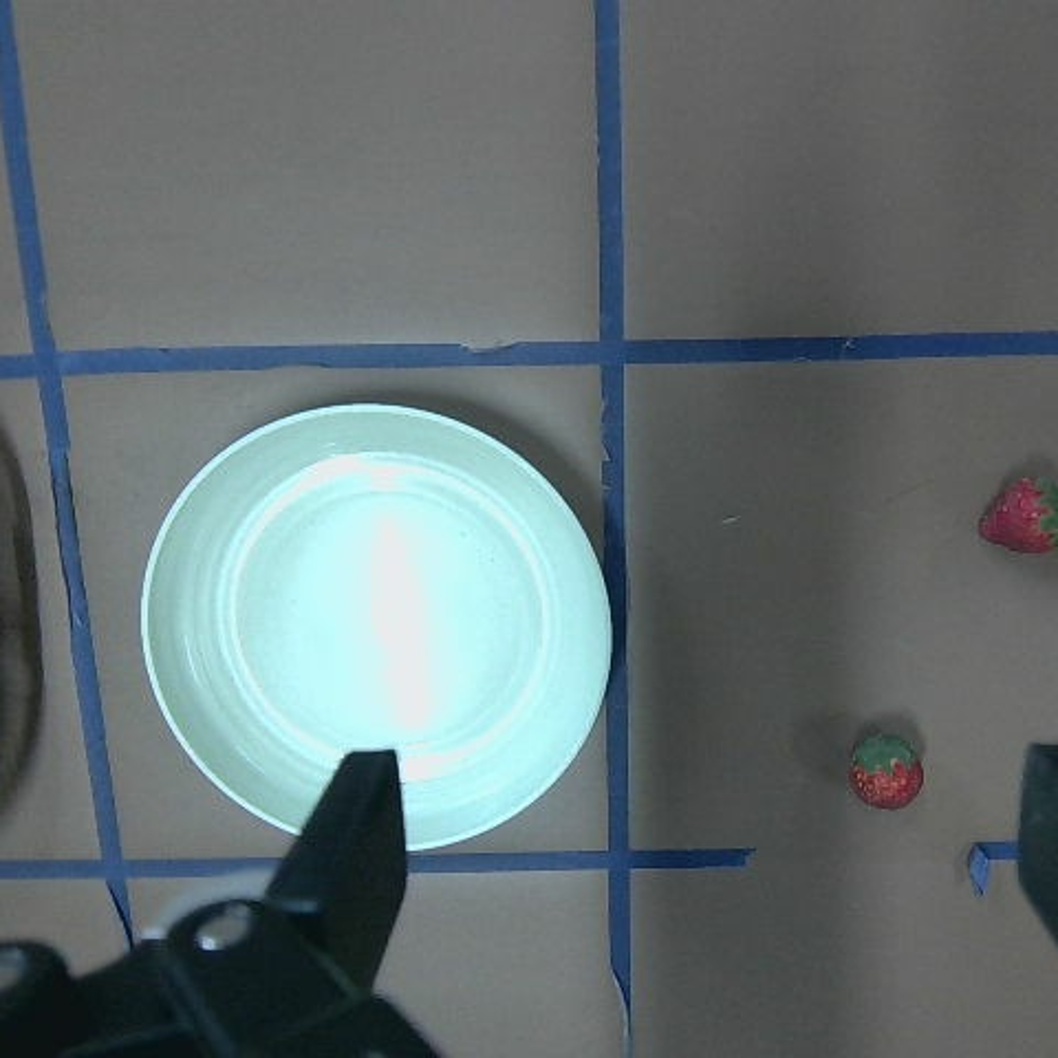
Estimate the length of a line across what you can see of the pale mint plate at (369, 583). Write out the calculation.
Real span ≈ 19.7 cm
Edge pixels: (145, 593), (608, 653)
Apparent span = √((608 - 145)² + (653 - 593)²) = 467 px
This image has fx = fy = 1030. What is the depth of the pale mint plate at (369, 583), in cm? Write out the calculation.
Distance from the camera = focal length × real span / apparent span = 1030 × 19.7 / 467 = 43.4 cm
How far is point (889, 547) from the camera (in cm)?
45.4
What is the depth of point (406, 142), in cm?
41.6
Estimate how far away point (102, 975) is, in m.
0.102
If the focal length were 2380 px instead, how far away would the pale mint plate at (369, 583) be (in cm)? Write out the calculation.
Distance from the camera = focal length × real span / apparent span = 2380 × 19.7 / 467 = 100.4 cm
